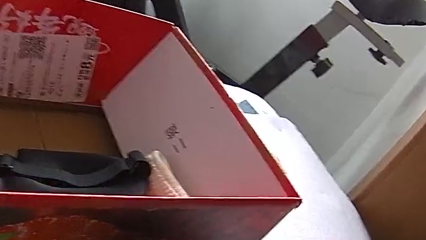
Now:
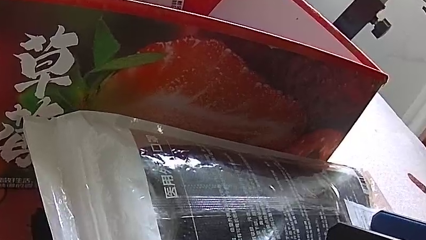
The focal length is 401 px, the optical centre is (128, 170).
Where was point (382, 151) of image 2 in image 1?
[304, 223]
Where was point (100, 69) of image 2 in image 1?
out of view
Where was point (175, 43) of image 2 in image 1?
[28, 223]
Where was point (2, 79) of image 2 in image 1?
out of view
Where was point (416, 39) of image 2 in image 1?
[359, 74]
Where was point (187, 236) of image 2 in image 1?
out of view
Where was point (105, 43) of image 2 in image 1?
out of view
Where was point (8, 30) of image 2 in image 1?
out of view
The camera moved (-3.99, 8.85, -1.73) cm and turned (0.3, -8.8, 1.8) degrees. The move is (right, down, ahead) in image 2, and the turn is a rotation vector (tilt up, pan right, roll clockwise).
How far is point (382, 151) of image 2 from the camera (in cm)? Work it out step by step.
Same point in image 1: (304, 223)
Lens distortion: too large to triangulate
Depth ≈ 46.0 cm
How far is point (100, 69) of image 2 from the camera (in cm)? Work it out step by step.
Same point in image 1: out of view, so can't triangulate
Depth ≈ 19.5 cm
